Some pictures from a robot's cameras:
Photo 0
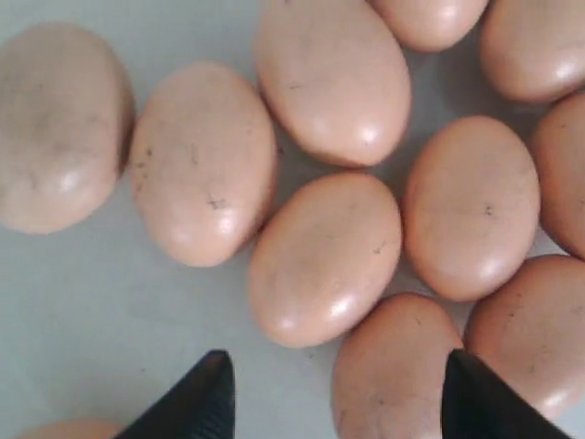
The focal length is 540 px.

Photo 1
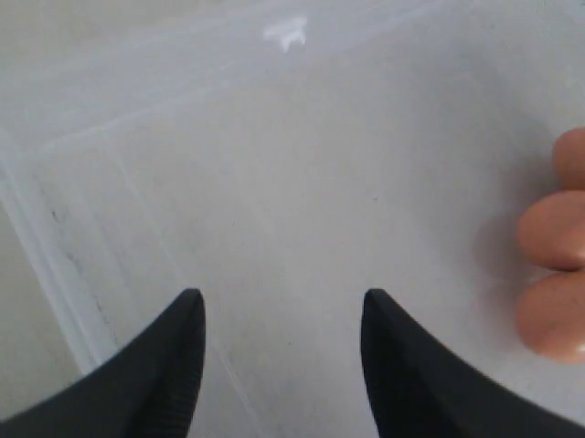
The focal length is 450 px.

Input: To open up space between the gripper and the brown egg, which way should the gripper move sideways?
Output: left
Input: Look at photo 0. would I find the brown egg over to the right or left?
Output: left
